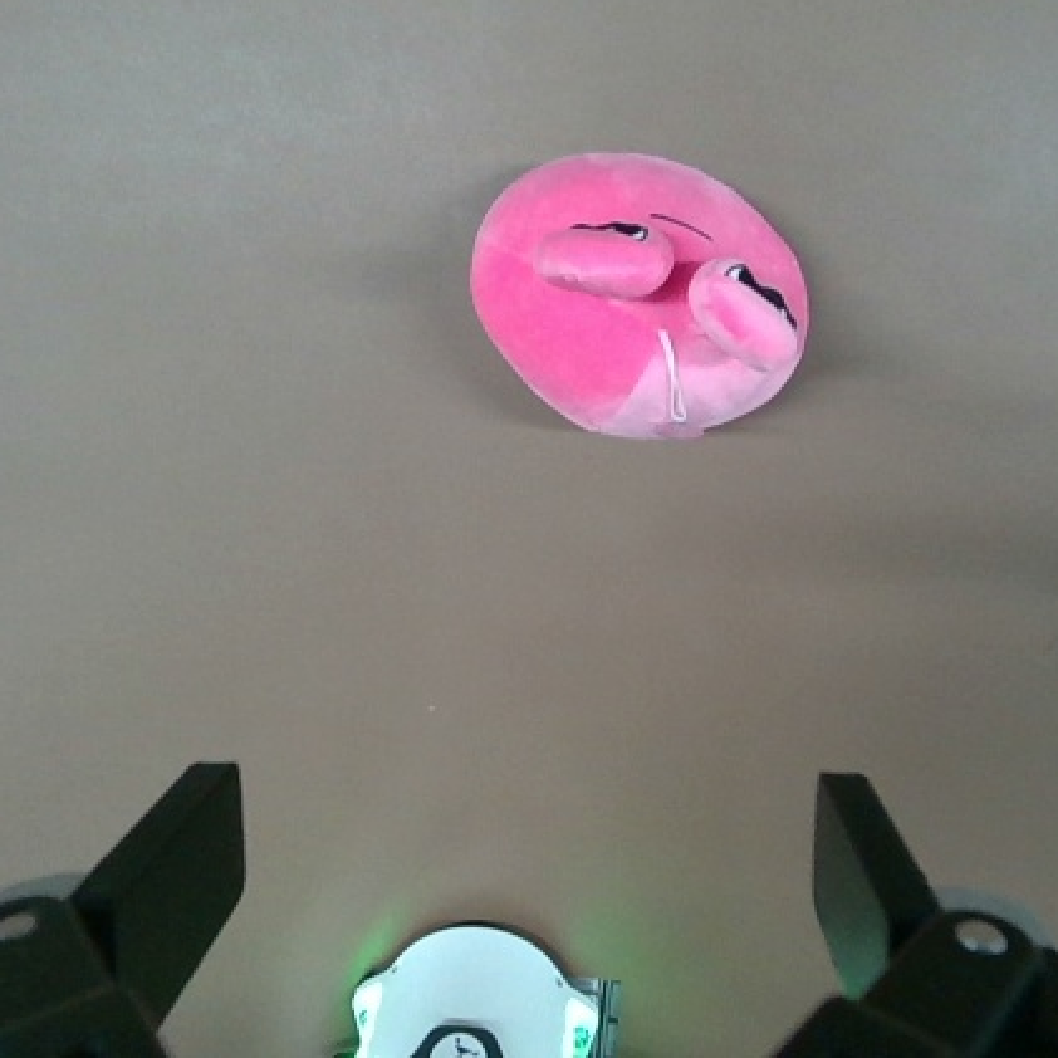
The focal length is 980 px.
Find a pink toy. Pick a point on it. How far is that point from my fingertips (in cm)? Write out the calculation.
Where the fingertips would meet: at (529, 833), depth: about 16.4 cm
Pink toy: at (637, 290), depth: about 43.2 cm
Forward = object depth - fingertip depth = 43.2 - 16.4 = 26.8 cm
Right of the fingertips: about 3.1 cm
Down from the fingertips: about -14.0 cm
Distance = sqrt(forward^2 + right^2 + down^2) = sqrt(26.8^2 + 3.1^2 + (-14.0)^2) = 30.4 cm
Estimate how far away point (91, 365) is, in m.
0.62
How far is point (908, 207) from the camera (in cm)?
59.2
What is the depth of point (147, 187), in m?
0.59
